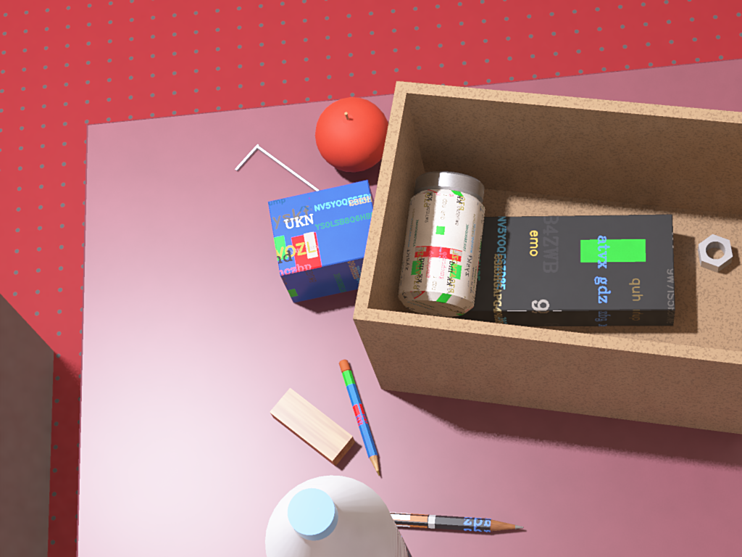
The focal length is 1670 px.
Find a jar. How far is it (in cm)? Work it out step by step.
Position in the image: (442, 244)
Opposite edges: (405, 239), (479, 248)
Span in the image = √((479 − 405)² + (248 − 239)²) = 75 px
Real span ≈ 6.0 cm
Distance from the camera = focal length × real span ÷ span in the image = 1670 × 6.0 ÷ 75 = 133.6 cm
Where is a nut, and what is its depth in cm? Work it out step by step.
Position in the image: (716, 244)
Opposite edges: (697, 247), (731, 258)
Span in the image = √((731 − 697)² + (258 − 247)²) = 36 px
Real span ≈ 2.9 cm
Distance from the camera = focal length × real span ÷ span in the image = 1670 × 2.9 ÷ 36 = 134.5 cm
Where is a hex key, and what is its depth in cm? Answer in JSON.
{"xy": [277, 162], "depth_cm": 148.2}
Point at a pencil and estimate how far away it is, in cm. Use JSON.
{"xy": [451, 522], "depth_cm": 133.4}
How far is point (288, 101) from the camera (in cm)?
219.9
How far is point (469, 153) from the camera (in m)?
1.385
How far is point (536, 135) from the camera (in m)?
1.332
